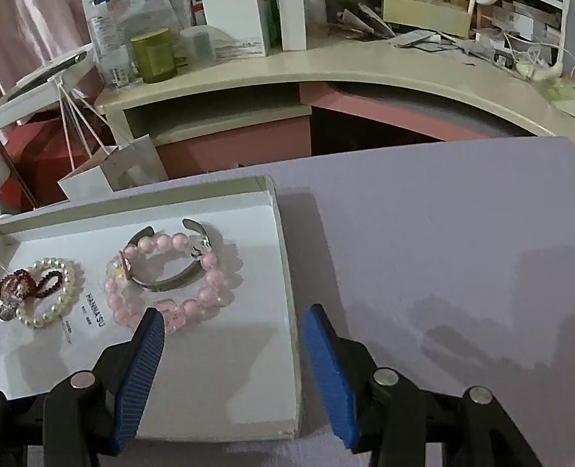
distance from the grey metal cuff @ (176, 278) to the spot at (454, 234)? about 21.1cm
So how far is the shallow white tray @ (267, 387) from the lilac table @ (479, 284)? about 15.9cm
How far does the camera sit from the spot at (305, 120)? about 64.1cm
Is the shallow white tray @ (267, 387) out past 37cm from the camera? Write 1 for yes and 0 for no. 0
